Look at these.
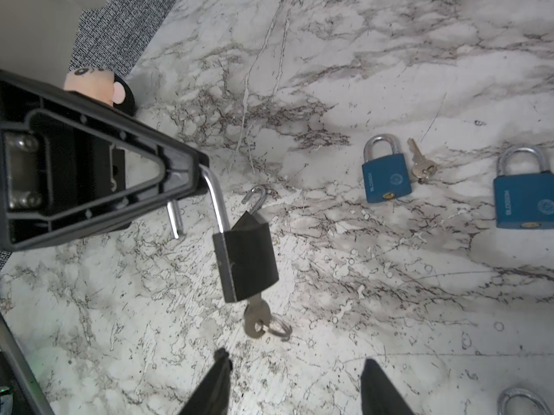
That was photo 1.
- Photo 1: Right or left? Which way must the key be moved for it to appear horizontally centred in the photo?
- Left.
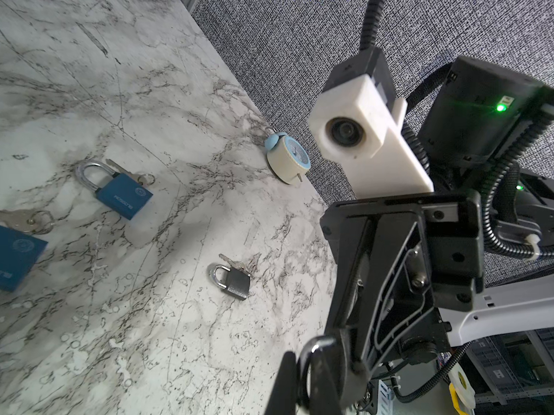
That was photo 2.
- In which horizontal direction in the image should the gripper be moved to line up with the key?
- Left.
